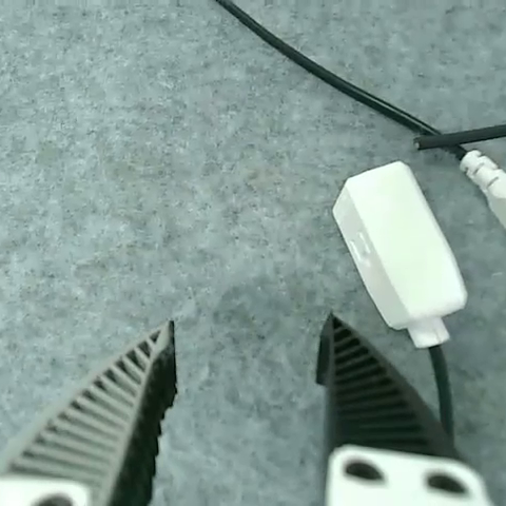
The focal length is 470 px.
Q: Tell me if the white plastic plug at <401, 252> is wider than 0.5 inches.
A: Yes
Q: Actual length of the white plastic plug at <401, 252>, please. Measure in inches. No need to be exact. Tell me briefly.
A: I make the white plastic plug at <401, 252> about 2 inches.
